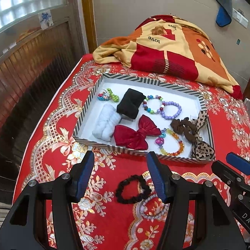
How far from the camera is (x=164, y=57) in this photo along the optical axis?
39.4 cm

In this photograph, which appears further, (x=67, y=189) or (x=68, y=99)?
(x=68, y=99)

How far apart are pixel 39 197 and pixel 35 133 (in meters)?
0.287

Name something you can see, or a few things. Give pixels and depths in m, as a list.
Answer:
- tray (152, 82): 0.339 m
- red cloth (102, 227): 0.166 m

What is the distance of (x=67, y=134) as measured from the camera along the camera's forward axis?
0.270m

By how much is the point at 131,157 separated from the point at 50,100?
0.451 m

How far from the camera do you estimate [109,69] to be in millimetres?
415

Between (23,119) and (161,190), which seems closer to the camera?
(161,190)

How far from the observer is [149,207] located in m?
0.192

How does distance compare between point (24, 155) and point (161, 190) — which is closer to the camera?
point (161, 190)

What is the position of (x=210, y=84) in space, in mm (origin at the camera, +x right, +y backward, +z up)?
(378, -402, 178)

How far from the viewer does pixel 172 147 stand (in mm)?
260

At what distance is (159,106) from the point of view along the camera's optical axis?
323 millimetres

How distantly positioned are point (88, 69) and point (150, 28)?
406 millimetres

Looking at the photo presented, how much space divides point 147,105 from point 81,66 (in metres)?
0.326

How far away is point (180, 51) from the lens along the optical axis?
1.298 ft

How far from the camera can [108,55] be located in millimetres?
440

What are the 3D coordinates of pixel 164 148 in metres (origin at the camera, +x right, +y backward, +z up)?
(0.092, -0.258, -0.053)
